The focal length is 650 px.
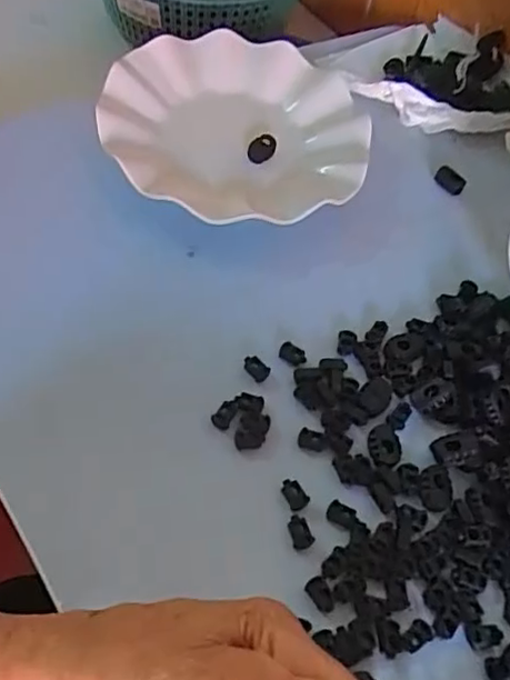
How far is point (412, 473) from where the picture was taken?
34.0 cm

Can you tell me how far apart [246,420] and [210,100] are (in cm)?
25.4

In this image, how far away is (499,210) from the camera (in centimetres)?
47.5

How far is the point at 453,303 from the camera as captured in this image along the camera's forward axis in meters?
0.40

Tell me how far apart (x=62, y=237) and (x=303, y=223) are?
17.2cm

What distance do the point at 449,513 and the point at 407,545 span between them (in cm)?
2.9

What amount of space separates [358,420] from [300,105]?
253 mm

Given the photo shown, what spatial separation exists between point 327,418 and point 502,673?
0.451ft

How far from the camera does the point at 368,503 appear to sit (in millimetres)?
330

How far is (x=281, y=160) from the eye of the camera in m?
0.46

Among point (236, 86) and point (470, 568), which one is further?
point (236, 86)

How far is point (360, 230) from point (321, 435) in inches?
5.58

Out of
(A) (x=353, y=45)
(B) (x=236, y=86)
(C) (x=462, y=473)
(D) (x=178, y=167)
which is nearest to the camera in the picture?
(C) (x=462, y=473)

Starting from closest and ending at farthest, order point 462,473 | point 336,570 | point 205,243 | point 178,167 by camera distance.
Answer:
point 336,570
point 462,473
point 205,243
point 178,167

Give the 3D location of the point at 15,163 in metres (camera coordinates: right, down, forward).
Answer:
(-0.166, -0.122, 0.443)

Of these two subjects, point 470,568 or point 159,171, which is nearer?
point 470,568

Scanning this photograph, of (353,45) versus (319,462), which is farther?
(353,45)

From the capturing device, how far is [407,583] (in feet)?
1.02

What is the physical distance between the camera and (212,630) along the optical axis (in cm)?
22.1

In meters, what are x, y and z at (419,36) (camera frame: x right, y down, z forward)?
(0.136, -0.252, 0.544)

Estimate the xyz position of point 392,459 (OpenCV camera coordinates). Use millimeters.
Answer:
(71, 61, 342)

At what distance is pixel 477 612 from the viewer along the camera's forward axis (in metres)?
0.31

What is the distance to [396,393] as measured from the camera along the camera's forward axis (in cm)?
36.5
